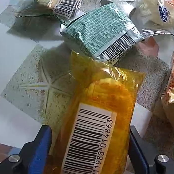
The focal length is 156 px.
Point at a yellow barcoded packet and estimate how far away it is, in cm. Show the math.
Position in the image: (100, 117)
Opposite edges: (62, 122), (128, 138)
Apparent size = √((128 − 62)² + (138 − 122)²) = 68 px
Real size ≈ 4.4 cm
Depth = focal length × real size / apparent size = 156 × 4.4 / 68 = 10.1 cm
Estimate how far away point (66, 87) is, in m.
0.135
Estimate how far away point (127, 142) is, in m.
0.097
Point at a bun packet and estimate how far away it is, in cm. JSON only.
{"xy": [161, 8], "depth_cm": 12.9}
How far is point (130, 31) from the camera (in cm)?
12.8
